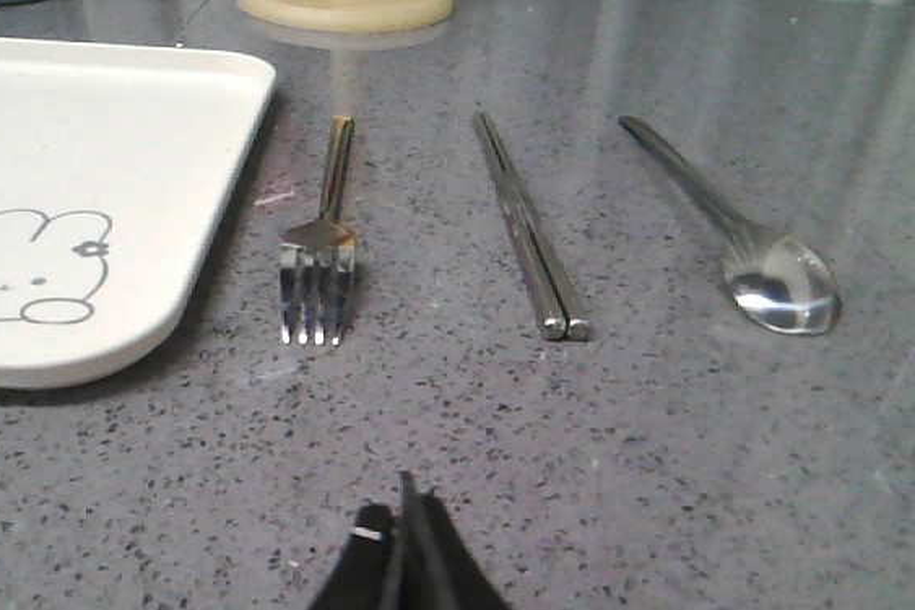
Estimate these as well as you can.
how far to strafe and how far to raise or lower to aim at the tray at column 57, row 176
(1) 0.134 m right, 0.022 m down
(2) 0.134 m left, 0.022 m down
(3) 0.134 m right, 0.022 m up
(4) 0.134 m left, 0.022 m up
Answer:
(4) 0.134 m left, 0.022 m up
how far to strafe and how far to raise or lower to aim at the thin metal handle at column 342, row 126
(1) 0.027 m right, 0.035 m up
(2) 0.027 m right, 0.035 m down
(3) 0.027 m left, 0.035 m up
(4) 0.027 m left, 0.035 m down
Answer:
(3) 0.027 m left, 0.035 m up
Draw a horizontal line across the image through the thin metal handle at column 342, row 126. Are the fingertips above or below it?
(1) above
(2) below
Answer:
(2) below
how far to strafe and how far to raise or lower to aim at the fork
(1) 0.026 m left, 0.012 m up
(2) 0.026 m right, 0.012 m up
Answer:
(1) 0.026 m left, 0.012 m up
